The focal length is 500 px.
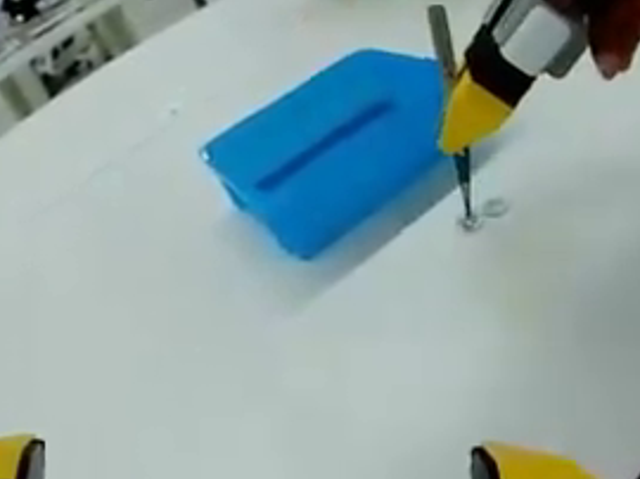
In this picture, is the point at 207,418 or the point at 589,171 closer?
the point at 207,418

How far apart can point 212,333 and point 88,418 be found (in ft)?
0.31

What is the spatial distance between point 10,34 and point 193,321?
5273 millimetres

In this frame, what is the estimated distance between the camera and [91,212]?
1.557 ft

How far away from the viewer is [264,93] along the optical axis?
1.765 feet

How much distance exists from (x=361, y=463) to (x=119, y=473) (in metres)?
0.13

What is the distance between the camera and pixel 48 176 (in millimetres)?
606

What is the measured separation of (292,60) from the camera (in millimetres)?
585

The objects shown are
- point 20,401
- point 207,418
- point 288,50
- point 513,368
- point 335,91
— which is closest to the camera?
point 513,368

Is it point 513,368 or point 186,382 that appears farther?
point 186,382

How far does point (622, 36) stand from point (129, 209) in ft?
1.37

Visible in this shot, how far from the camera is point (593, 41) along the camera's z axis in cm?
20.7

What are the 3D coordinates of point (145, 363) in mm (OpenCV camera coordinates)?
(-107, 79, 293)

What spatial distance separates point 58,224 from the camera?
0.48 m

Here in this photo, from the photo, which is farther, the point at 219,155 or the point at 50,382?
the point at 219,155

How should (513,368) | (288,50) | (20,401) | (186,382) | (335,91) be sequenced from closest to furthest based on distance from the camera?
(513,368), (186,382), (20,401), (335,91), (288,50)

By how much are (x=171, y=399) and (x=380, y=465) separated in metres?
0.13

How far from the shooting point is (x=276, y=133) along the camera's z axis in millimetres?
383

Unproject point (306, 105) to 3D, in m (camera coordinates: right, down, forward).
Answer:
(-0.009, -0.106, 0.389)

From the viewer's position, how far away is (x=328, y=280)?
29.5 centimetres

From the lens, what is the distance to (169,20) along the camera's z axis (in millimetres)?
2487

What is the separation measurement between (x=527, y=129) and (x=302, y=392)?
238 millimetres

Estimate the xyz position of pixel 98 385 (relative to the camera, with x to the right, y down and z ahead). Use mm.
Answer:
(-139, 96, 290)
